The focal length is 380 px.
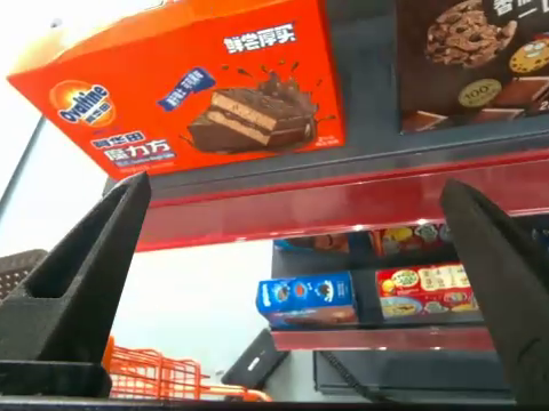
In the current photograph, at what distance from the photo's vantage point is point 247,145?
0.239m

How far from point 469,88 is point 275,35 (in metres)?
0.103

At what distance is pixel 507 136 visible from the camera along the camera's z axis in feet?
0.678

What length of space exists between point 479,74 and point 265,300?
417mm

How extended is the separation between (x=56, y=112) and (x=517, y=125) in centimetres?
26.6

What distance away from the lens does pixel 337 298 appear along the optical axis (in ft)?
1.651

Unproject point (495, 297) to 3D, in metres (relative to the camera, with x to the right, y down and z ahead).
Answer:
(0.057, 0.024, 0.096)

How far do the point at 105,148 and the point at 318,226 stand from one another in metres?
0.151

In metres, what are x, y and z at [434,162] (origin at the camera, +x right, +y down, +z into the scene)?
(0.091, -0.025, 0.215)

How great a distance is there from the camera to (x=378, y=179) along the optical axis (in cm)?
22.4

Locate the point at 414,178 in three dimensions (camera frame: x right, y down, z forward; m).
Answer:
(0.082, -0.016, 0.219)

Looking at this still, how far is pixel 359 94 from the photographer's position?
252 millimetres

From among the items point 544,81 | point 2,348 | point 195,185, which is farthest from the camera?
point 195,185

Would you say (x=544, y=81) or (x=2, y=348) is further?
(x=544, y=81)

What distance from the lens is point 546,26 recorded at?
0.534 feet

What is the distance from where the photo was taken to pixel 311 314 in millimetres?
526

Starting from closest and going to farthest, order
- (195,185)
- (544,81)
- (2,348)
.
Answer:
(2,348)
(544,81)
(195,185)

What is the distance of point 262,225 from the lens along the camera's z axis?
0.837 feet

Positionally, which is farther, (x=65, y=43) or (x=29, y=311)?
(x=65, y=43)

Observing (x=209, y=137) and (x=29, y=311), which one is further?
(x=209, y=137)

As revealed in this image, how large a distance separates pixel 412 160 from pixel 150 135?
16.1 centimetres

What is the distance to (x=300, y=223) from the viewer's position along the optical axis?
0.248m

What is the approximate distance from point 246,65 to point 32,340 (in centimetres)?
15.9
